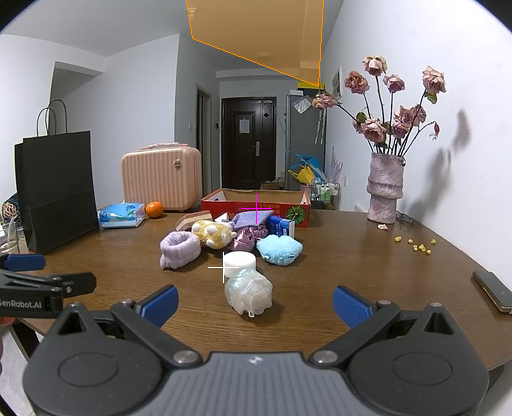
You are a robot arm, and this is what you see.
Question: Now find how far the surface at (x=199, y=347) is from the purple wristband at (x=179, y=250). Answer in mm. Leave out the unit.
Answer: 216

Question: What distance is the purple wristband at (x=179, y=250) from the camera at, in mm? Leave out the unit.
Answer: 432

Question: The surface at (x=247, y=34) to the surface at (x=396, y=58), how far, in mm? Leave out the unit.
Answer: 2707

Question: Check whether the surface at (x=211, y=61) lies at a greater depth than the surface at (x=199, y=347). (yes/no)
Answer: Yes.

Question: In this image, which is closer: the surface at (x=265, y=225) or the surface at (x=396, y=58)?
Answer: surface at (x=265, y=225)

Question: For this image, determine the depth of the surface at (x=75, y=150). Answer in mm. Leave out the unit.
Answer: 534

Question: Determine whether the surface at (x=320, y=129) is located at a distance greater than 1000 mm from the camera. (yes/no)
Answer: Yes.

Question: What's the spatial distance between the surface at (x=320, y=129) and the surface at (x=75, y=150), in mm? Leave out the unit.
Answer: 3122

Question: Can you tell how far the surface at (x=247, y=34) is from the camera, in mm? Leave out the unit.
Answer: 2514

